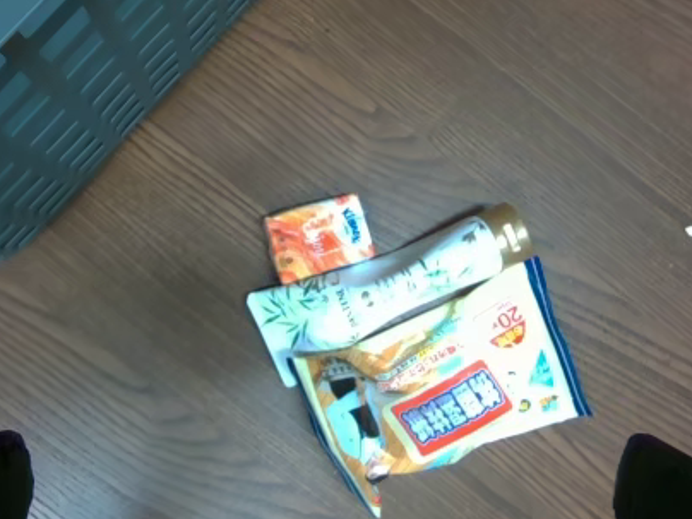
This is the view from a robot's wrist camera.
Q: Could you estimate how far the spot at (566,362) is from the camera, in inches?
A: 17.3 in
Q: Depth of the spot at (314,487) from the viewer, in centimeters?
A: 43.6 cm
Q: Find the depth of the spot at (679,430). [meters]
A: 0.482 m
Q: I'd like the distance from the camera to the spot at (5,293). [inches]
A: 16.1 in
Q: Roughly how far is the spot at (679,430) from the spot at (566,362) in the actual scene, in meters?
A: 0.136 m
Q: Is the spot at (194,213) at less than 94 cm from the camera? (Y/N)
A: Y
